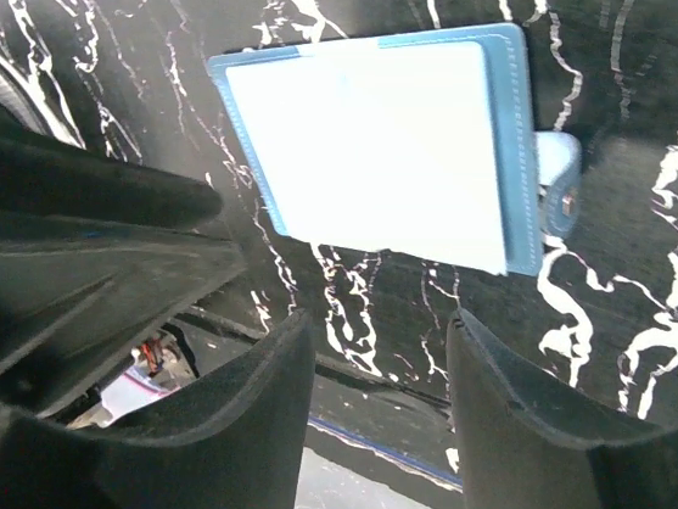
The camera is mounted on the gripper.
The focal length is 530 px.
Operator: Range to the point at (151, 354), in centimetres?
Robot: 56.7
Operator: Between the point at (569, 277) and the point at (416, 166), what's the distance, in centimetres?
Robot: 8.2
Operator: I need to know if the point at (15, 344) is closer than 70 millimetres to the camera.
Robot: no
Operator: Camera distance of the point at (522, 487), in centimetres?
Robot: 7.0
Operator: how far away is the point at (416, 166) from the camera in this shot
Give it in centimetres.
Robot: 22.1
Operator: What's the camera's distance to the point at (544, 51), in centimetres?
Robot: 17.4
